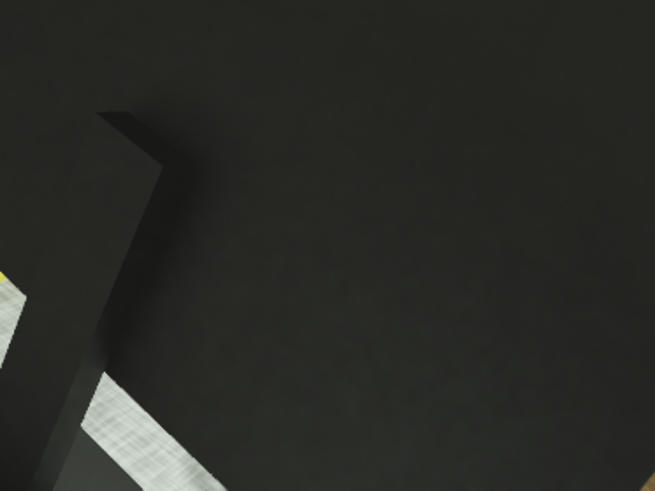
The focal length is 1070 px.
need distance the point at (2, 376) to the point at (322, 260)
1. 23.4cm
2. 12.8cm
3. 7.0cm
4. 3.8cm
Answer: 1. 23.4cm
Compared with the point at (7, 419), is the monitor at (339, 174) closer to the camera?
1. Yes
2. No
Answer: 1. Yes
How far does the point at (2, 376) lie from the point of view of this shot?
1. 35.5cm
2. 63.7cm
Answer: 2. 63.7cm
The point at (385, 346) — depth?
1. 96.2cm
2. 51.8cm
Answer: 2. 51.8cm
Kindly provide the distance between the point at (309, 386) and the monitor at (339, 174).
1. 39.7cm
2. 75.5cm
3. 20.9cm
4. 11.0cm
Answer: 4. 11.0cm
